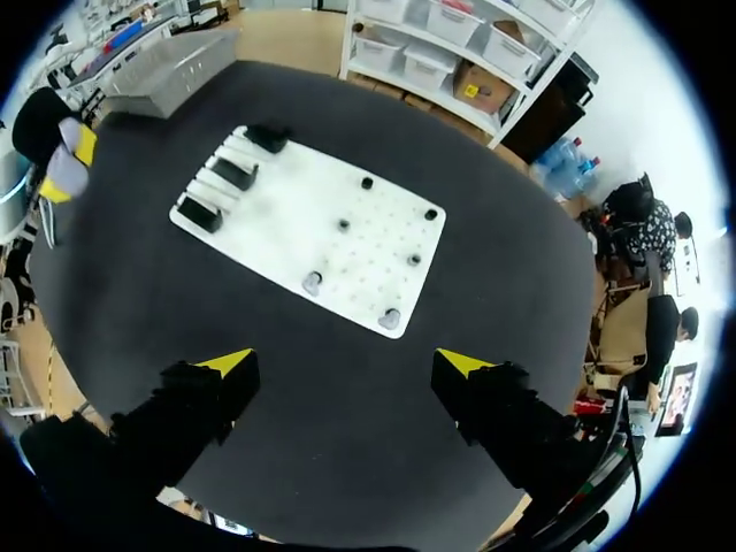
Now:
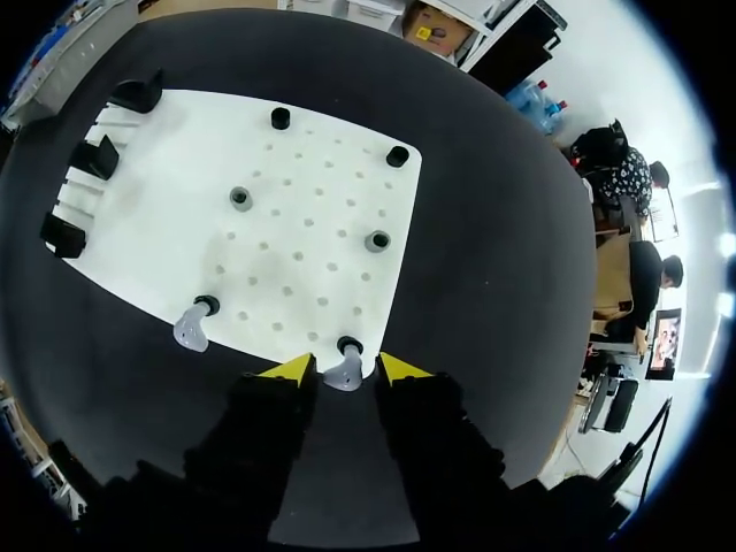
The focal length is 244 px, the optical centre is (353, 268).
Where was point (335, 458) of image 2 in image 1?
[366, 397]
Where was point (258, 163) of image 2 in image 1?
[352, 207]
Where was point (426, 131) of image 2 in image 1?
[454, 198]
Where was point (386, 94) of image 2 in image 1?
[430, 171]
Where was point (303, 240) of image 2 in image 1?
[374, 254]
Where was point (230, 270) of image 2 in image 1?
[332, 263]
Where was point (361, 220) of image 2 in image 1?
[406, 248]
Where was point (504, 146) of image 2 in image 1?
[509, 208]
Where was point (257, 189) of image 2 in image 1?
[351, 222]
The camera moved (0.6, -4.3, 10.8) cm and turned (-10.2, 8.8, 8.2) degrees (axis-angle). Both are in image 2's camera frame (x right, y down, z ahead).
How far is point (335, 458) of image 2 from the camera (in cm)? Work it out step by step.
Match in image 1: (366, 397)
Lens distortion: too large to triangulate
Depth by eye ≈ 12.8 cm
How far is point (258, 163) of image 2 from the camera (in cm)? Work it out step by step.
Match in image 1: (352, 207)
Lens distortion: too large to triangulate
Depth by eye ≈ 12.9 cm
